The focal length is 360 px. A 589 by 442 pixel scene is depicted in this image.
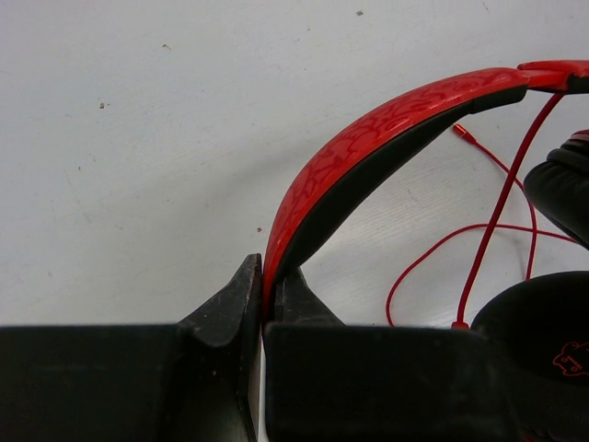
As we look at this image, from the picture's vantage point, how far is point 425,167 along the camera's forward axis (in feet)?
1.12

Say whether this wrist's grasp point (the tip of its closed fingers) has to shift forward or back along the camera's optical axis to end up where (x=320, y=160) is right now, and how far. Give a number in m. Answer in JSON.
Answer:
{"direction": "back", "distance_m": 0.042}

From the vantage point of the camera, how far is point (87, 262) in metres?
0.35

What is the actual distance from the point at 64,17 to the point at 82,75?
0.243ft

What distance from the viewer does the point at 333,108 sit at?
0.36 meters

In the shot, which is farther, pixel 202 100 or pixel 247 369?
pixel 202 100

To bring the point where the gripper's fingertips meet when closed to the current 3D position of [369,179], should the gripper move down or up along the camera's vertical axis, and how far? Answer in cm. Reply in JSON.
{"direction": "up", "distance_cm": 3.0}

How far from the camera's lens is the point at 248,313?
88mm

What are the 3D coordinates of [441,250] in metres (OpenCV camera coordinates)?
(0.140, 0.024, 0.328)

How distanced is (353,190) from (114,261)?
307 millimetres

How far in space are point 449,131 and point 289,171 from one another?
0.16m

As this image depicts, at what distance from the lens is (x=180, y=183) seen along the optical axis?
35.4cm

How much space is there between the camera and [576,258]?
319mm

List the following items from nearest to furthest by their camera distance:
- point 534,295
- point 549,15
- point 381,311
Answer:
point 534,295
point 381,311
point 549,15

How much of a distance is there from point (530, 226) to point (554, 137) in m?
0.09

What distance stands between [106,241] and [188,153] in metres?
0.12

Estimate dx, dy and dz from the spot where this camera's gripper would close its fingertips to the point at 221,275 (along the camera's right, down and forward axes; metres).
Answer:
(-0.056, 0.031, 0.187)

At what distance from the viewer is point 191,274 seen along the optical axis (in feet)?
1.11

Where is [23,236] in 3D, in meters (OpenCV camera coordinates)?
(-0.263, 0.012, 0.355)

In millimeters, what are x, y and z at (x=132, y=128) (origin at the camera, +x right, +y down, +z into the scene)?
(-159, -98, 366)

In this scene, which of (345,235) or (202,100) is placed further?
(202,100)

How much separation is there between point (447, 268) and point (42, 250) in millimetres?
387

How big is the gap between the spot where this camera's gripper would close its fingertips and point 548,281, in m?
0.13

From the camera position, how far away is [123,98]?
372 mm

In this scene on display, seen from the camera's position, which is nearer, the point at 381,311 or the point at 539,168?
the point at 539,168

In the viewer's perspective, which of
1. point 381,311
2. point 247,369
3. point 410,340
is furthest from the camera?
point 381,311

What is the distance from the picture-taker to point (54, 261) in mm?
349
